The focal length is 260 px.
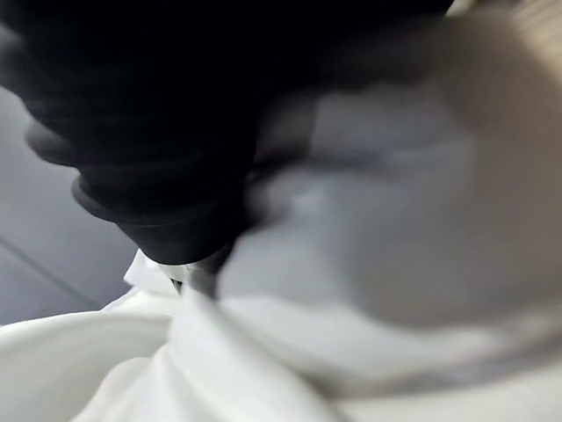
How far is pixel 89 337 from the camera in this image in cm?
10.0

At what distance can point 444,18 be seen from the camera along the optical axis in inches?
2.96

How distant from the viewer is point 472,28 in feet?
0.24

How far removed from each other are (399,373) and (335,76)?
0.220 feet

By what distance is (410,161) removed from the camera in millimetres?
61

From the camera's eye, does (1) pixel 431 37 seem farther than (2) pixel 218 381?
Yes

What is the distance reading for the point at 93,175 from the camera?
6.2 centimetres

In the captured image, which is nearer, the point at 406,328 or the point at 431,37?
the point at 406,328

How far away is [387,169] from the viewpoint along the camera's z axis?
0.198 ft

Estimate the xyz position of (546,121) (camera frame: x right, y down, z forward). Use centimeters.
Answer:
(6.4, -2.4, 6.1)

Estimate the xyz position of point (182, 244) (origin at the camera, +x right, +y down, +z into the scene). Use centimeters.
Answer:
(-2.5, 0.6, 7.2)

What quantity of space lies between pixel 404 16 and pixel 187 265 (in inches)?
3.66

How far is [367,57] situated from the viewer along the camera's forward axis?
69 mm

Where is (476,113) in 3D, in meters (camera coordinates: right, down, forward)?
(0.049, -0.026, 0.064)

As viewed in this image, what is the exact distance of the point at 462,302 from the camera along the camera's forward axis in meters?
0.05

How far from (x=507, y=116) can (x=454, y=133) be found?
0.049ft

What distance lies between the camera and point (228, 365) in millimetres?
53

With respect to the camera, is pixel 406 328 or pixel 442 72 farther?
pixel 442 72

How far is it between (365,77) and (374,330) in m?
0.06

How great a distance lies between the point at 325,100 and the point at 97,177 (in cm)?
5.8
